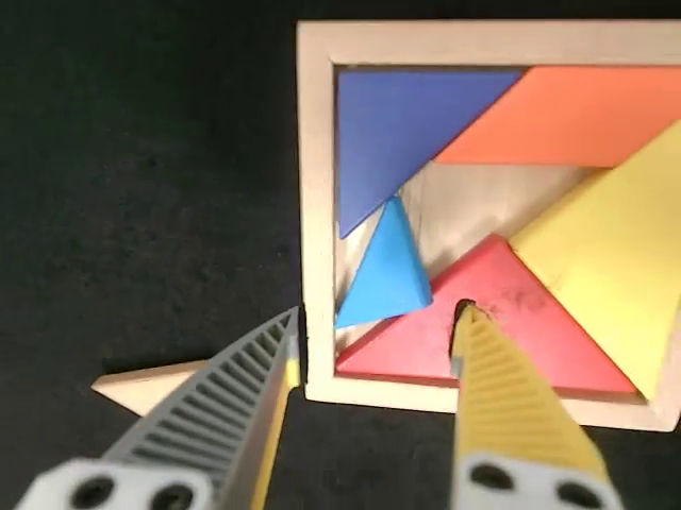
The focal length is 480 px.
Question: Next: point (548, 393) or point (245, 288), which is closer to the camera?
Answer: point (548, 393)

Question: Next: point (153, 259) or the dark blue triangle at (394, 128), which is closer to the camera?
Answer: dark blue triangle at (394, 128)

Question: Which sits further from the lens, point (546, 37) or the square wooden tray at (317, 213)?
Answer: square wooden tray at (317, 213)

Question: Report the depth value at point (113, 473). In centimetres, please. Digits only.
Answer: 7.4

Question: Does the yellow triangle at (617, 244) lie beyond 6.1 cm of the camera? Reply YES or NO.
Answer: YES

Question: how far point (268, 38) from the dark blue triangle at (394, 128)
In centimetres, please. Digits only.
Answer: 4.4

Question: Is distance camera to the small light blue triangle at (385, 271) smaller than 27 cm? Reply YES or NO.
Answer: YES

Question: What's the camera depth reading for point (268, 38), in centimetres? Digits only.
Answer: 13.9

